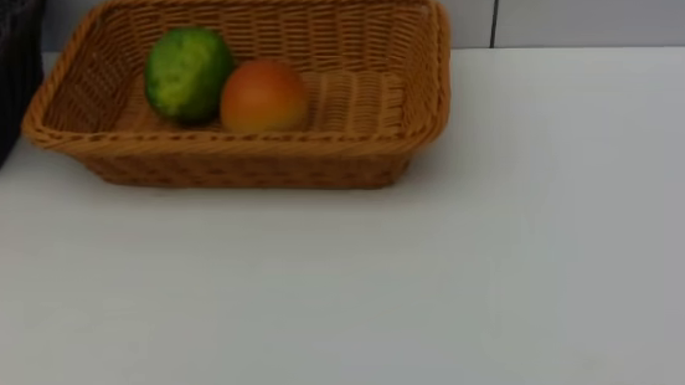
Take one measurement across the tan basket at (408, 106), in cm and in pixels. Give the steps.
Real size ≈ 28.5 cm
Edges: (39, 90), (449, 90)
Size in the image = 449 - 39 = 410 px
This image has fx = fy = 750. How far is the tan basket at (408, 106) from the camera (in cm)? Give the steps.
Distance = focal length × real size / size in the image = 750 × 28.5 / 410 = 52.1 cm
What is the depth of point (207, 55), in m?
0.53
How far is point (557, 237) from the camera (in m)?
0.48
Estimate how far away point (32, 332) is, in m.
0.47
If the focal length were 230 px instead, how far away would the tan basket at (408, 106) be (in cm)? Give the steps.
Distance = focal length × real size / size in the image = 230 × 28.5 / 410 = 16.0 cm
